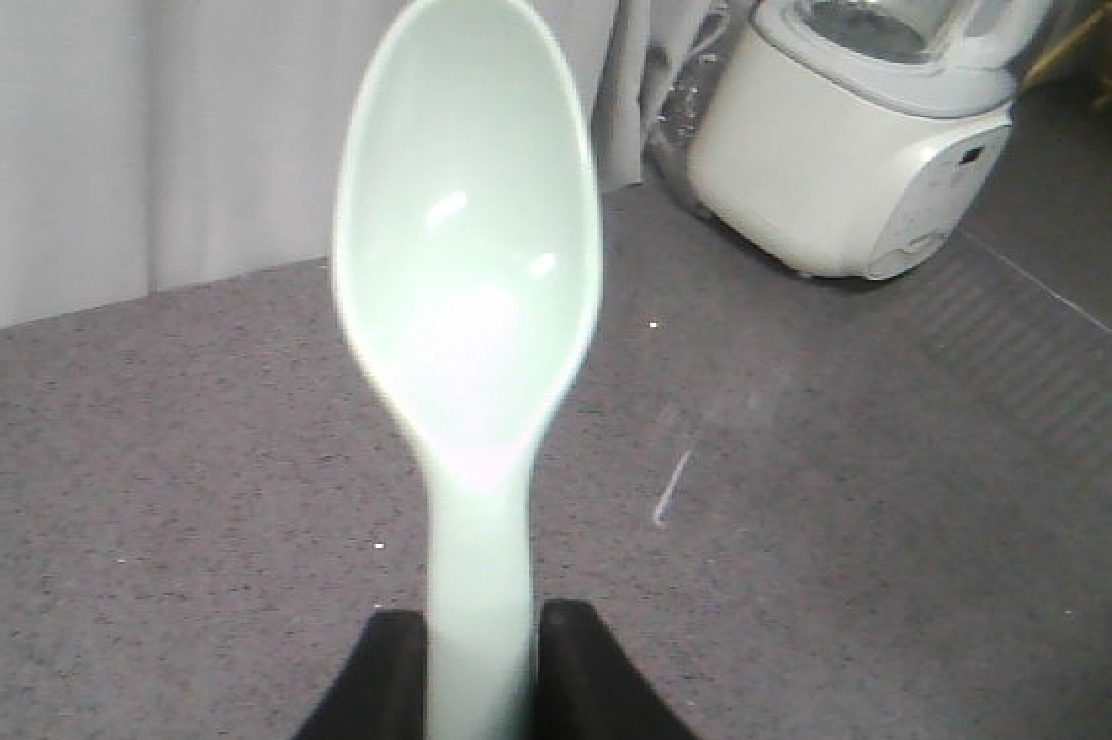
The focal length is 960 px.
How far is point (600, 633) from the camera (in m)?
0.108
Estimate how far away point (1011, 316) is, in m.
0.856
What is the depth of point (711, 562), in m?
0.580
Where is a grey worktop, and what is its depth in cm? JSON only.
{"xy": [108, 509], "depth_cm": 51.9}
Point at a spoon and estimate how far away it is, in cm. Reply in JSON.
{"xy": [468, 257], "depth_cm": 14.8}
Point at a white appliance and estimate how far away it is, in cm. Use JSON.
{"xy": [850, 138], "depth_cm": 73.1}
